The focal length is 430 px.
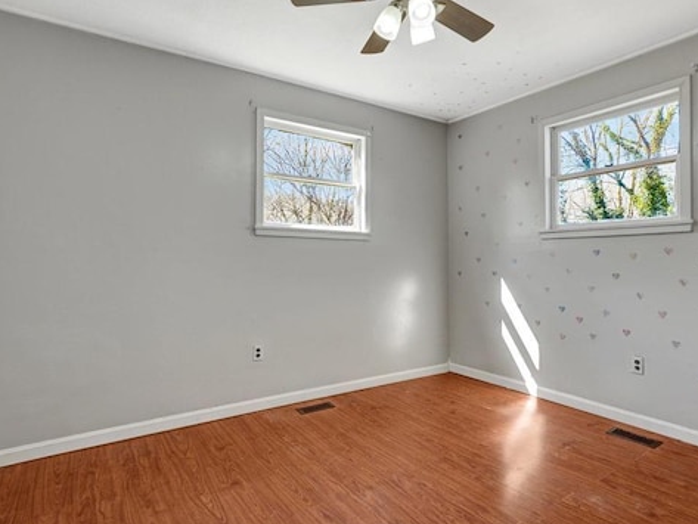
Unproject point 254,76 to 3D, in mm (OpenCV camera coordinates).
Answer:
(-702, -1403, 3299)

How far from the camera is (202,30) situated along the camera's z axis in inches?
106

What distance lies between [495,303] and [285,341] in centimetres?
191

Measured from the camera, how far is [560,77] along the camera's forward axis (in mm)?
3234

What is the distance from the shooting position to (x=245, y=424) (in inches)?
119

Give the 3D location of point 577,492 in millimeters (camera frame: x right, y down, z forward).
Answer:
(1126, 1130, 2031)

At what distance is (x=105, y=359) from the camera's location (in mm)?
2764

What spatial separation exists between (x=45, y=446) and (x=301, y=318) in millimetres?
1754

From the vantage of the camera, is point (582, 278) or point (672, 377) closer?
point (672, 377)

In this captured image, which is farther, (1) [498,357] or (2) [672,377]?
(1) [498,357]

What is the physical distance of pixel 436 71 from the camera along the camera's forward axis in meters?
3.18

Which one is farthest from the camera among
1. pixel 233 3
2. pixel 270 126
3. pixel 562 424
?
pixel 270 126

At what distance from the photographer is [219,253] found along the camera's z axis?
314 cm

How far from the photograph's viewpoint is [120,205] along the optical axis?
2814 millimetres

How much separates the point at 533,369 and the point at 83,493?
3162 mm

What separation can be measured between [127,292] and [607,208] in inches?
133

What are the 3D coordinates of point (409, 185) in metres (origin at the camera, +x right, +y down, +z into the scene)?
(0.60, -0.74, 4.12)

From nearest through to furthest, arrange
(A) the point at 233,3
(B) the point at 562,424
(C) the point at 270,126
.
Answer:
(A) the point at 233,3 → (B) the point at 562,424 → (C) the point at 270,126

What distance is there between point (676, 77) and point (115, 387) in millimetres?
4059

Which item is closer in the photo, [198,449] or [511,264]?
[198,449]

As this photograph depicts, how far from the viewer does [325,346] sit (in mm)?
3604

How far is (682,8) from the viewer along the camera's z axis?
2.29 metres

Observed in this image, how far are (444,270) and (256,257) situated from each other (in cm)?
199
